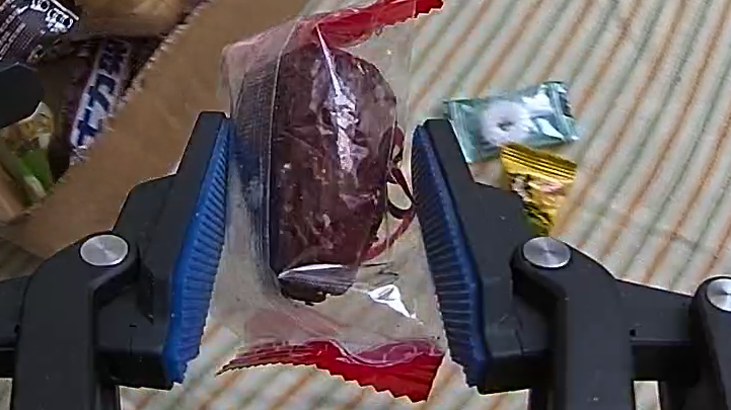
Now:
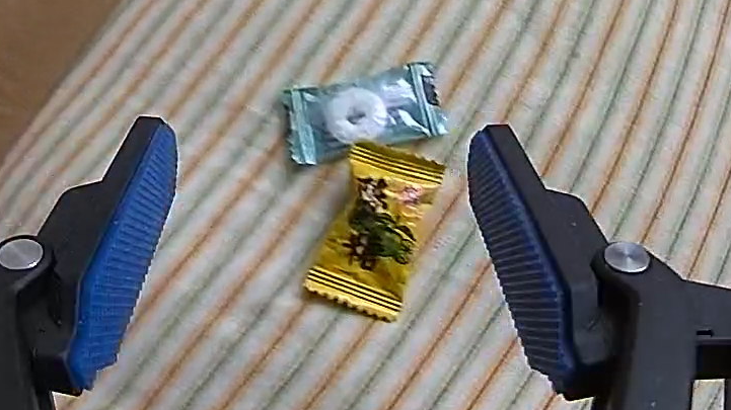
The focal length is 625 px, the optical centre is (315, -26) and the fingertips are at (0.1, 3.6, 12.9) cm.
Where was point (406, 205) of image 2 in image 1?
[546, 196]
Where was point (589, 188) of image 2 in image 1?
[687, 188]
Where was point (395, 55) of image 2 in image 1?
[535, 74]
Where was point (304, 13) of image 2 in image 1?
[459, 37]
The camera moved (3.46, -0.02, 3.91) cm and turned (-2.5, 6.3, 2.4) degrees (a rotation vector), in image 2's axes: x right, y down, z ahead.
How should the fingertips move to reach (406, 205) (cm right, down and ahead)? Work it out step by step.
Same point in image 1: (546, 196)
Lens distortion: too large to triangulate
Depth ≈ 16.8 cm
Right of the camera ≈ 2.6 cm
Down from the camera ≈ 6.6 cm
Offset = (right, down, depth) - fingertips = (2.6, 6.6, 16.8) - (0.1, 3.6, 12.9) = (2.5, 3.0, 3.9) cm
Between the fingers? no
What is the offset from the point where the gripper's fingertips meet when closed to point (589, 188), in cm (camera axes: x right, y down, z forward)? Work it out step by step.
Same point in image 1: (687, 188)
Lens distortion: too large to triangulate
Depth ≈ 16.1 cm
Right of the camera ≈ 7.9 cm
Down from the camera ≈ 6.2 cm
Offset = (right, down, depth) - fingertips = (7.9, 6.2, 16.1) - (0.1, 3.6, 12.9) = (7.8, 2.6, 3.2) cm
Between the fingers? no
